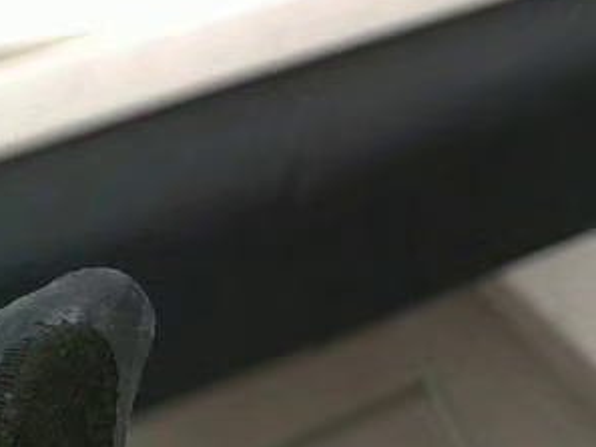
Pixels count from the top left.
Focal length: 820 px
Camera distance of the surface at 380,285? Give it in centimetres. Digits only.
36.2
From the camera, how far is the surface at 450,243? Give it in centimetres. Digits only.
36.2
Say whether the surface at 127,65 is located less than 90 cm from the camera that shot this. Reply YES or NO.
YES.
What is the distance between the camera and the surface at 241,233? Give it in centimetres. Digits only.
33.2
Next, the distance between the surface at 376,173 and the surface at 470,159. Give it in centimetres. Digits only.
4.3
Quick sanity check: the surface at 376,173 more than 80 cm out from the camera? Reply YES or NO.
NO.
